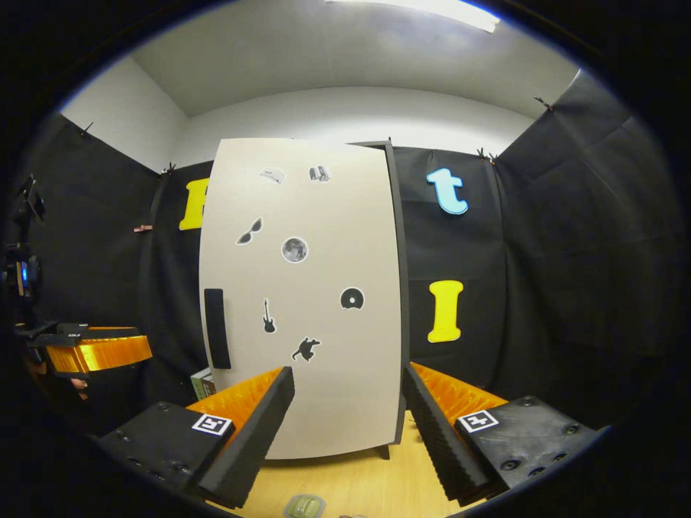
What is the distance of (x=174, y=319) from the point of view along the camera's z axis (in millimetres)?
759

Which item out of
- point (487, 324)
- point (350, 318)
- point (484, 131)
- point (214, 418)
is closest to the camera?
point (214, 418)

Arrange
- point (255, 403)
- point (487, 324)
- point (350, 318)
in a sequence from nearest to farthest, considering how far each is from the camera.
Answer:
point (255, 403) < point (350, 318) < point (487, 324)

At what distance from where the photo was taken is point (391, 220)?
0.43 meters

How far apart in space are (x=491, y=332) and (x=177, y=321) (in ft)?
4.65

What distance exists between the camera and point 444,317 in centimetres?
88.9

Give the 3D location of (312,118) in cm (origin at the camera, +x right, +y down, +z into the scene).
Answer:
(-20.2, -98.4, 115.7)

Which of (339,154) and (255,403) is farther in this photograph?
(339,154)

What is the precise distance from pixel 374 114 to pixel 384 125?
138 millimetres

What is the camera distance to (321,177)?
16.71 inches

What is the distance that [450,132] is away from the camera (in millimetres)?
1106

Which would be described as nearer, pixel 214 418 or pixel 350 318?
pixel 214 418

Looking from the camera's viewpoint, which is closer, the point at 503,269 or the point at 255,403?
the point at 255,403

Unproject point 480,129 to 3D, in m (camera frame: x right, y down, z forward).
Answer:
(0.903, -0.995, 1.107)

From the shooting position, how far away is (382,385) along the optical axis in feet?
1.24

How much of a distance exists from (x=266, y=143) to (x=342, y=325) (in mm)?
437

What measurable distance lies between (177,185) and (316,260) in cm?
105.8

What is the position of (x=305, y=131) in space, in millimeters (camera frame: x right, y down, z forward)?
(-228, -842, 1127)

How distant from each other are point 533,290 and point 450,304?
15.77 inches

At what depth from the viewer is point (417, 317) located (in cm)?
89.0

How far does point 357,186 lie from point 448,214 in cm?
69.6

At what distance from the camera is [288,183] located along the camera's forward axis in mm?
405

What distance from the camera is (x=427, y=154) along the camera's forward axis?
1046 millimetres
